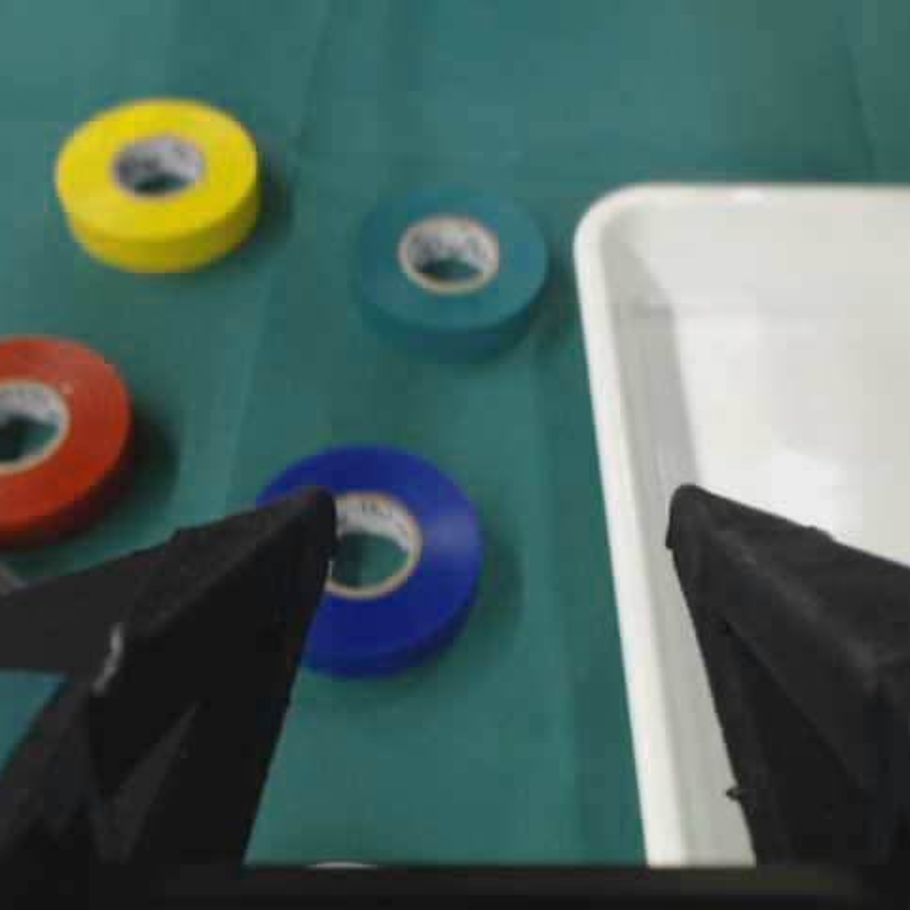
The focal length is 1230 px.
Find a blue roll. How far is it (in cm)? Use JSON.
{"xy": [467, 317], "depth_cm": 43.2}
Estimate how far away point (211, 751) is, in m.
0.123
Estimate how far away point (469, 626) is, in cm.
38.5
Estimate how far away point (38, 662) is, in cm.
8.9
